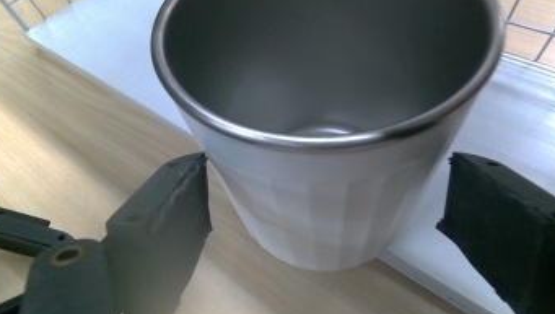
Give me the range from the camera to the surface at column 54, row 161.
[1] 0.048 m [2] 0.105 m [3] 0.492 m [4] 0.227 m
[4]
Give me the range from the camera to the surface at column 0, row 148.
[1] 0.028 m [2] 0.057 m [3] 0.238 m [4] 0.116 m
[3]
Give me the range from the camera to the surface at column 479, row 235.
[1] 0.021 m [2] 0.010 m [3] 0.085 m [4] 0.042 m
[3]
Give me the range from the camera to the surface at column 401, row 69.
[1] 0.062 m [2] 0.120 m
[2]
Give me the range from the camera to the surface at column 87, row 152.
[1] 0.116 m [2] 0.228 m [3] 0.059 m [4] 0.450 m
[2]
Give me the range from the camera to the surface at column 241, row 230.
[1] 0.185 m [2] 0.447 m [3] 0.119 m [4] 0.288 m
[1]
